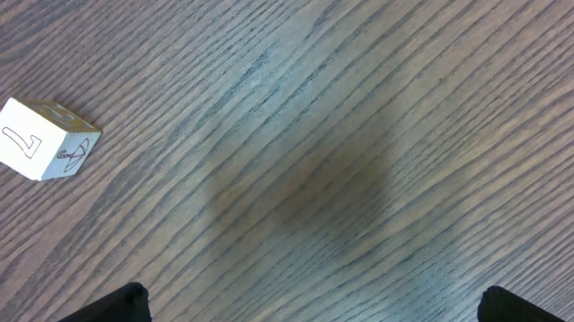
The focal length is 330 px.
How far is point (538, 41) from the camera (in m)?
0.193
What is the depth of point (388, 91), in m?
0.193
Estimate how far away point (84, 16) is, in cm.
17.9
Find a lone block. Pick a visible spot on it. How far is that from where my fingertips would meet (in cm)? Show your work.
Where the fingertips would meet: pixel (321, 302), depth ≈ 9.5 cm
Lone block: pixel (46, 137), depth ≈ 15.9 cm
Forward = object depth − fingertip depth = 15.9 − 9.5 = 6.4 cm
Right of the fingertips ≈ -13.5 cm
Down from the fingertips ≈ -5.6 cm
Distance = √(forward² + right² + down²) = √(6.4² + (-13.5)² + (-5.6)²) = 16.0 cm
